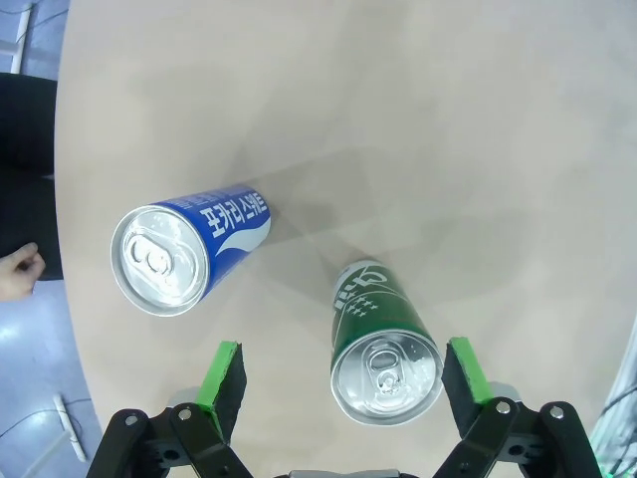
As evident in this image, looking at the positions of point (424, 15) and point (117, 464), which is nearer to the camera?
point (117, 464)

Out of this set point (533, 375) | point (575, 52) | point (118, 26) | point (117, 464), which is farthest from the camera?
point (533, 375)

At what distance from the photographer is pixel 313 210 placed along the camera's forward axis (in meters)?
0.270

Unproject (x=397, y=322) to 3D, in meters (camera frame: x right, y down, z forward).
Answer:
(0.036, 0.034, 0.156)

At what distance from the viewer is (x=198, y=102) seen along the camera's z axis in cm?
26.0

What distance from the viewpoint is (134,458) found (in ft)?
0.246

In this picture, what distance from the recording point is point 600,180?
242mm

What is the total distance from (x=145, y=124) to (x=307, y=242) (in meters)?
0.167

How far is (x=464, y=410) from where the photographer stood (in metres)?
0.101

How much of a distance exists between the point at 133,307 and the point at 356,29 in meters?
0.305

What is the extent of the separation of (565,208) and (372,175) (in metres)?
0.168

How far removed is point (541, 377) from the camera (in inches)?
11.20

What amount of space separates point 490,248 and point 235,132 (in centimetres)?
21.8

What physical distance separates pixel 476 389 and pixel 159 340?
0.291m

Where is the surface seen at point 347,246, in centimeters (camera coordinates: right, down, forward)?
(2.4, 0.0, 27.4)

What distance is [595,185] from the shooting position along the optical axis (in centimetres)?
24.3

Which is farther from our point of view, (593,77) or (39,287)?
(39,287)

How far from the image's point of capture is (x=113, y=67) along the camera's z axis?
0.846ft

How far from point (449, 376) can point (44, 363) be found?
2.044m

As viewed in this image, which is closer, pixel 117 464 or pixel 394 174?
pixel 117 464

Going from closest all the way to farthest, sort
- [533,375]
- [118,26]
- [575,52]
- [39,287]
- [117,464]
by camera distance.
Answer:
[117,464] → [575,52] → [118,26] → [533,375] → [39,287]

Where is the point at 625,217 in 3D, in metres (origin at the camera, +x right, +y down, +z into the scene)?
(0.286, -0.026, 0.245)

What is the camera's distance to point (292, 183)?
26.7 centimetres
